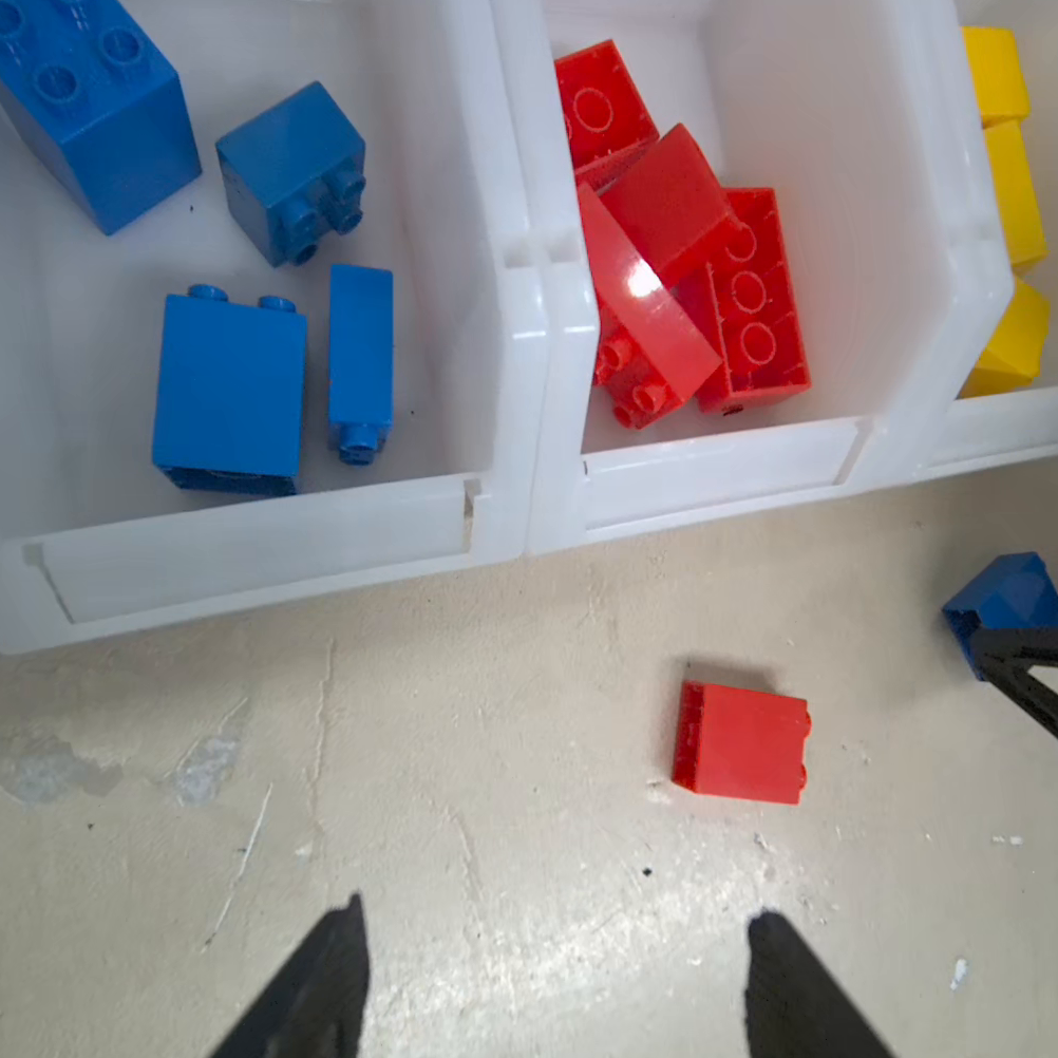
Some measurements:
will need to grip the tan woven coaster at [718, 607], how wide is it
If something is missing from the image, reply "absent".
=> absent
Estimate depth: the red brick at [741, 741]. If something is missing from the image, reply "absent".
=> 0.22 m
